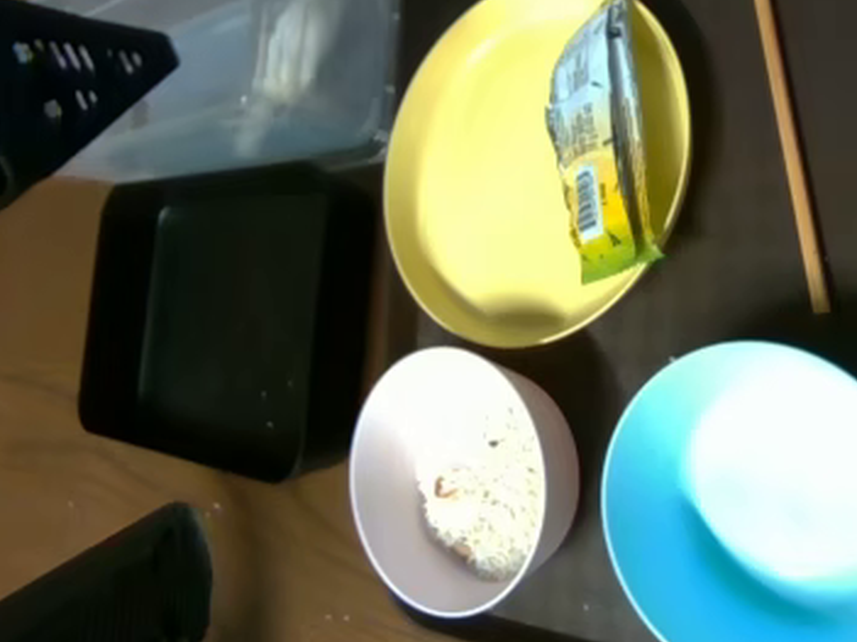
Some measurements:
Lateral shift needed to align the end effector with the yellow plate seen at (477, 206) in centimetres? Answer: Left by 3.4 cm
After a 75 cm push forward along its pointing axis, is the end effector still shy of the yellow plate seen at (477, 206)? (Y/N) Answer: N
Should the TCP slide left or right to align with the rice seen at (482, 467)? Answer: Left
